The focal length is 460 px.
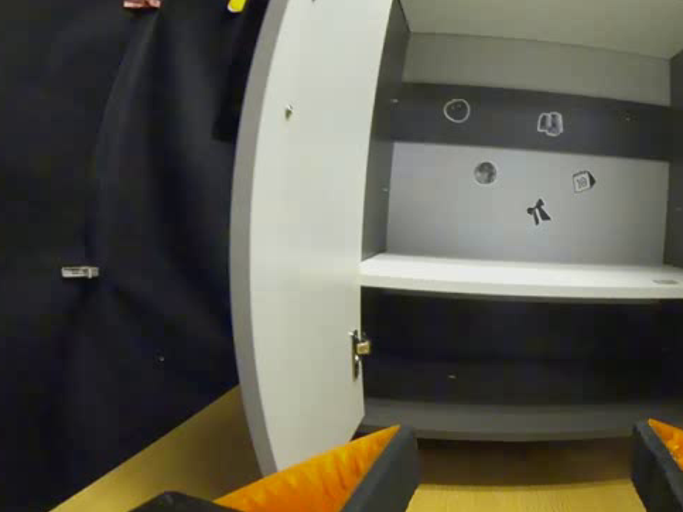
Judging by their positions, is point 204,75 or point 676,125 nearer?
point 676,125

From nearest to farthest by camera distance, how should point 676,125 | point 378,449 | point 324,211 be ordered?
1. point 378,449
2. point 324,211
3. point 676,125

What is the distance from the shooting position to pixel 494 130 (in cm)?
71.6

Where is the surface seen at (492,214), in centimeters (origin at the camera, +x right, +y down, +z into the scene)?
(25.7, -8.1, 73.7)

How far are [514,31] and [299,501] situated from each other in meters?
0.807

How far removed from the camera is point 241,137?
0.266m

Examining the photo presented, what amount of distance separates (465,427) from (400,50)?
0.643 metres

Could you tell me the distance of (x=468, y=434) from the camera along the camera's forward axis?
0.489 metres

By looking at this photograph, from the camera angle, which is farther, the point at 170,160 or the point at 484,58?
the point at 170,160

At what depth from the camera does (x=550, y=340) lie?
2.337 feet

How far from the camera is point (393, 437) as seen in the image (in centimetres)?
14.8

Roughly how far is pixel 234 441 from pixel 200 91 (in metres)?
0.850

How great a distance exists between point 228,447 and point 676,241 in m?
0.857

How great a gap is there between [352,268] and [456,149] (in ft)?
1.251

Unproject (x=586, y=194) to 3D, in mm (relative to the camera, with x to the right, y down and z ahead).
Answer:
(416, -120, 687)

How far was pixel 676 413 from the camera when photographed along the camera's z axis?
44.3 centimetres

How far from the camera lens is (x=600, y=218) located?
2.246 feet

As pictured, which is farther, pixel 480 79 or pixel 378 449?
pixel 480 79

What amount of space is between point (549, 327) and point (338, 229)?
48.2 cm

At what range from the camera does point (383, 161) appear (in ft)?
2.282

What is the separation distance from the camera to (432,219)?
766 millimetres

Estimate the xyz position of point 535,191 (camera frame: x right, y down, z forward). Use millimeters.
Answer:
(328, -125, 712)

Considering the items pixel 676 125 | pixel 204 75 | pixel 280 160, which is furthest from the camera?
pixel 204 75
